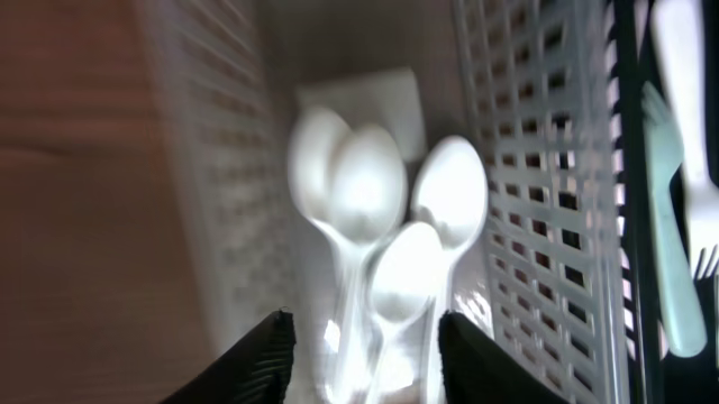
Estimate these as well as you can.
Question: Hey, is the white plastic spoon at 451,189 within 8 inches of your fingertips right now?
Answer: yes

